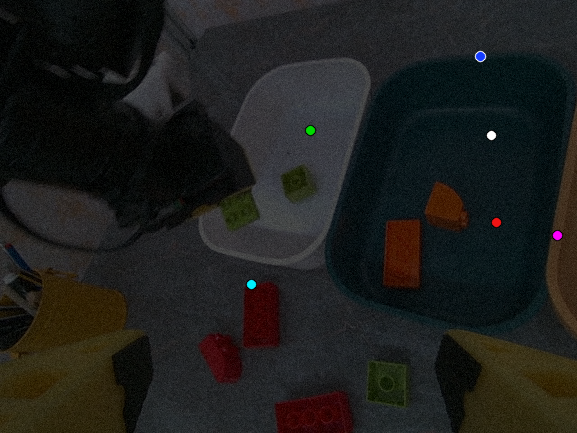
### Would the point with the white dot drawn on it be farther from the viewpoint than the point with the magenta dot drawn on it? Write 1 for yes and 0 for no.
1

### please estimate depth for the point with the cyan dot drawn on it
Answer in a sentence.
The point with the cyan dot drawn on it sits about 40.9 centimeters away.

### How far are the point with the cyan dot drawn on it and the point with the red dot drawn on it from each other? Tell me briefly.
Somewhere around 25.9 centimeters.

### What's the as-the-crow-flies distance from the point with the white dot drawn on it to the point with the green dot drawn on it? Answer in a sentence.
My estimate is 20.8 centimeters.

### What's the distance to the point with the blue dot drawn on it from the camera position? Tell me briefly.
Looks like 31.7 centimeters.

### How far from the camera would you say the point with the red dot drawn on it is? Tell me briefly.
Approximately 31.4 centimeters.

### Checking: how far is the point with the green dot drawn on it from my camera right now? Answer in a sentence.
The camera is 45.7 centimeters from the point with the green dot drawn on it.

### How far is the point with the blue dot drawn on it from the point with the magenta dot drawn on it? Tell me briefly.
About 17.9 centimeters.

